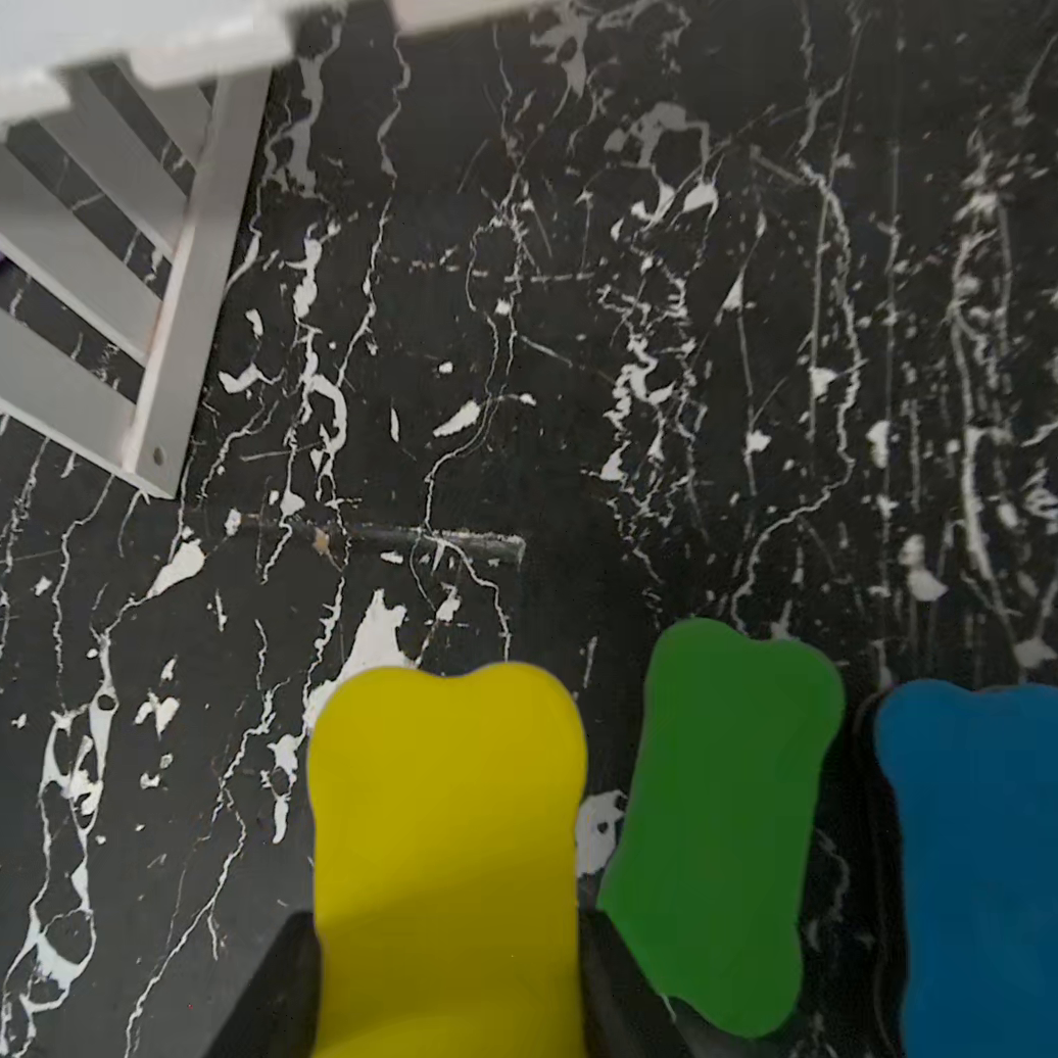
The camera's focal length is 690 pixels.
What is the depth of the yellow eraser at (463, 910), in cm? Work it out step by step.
Physical size ≈ 3.2 cm
Endpoints: (314, 910), (577, 910)
Size in pixels = 577 - 314 = 263 px
Depth = focal length × physical size / size in pixels = 690 × 3.2 / 263 = 8.4 cm
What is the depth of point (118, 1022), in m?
0.187
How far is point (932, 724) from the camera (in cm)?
13.5
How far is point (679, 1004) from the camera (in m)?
0.149
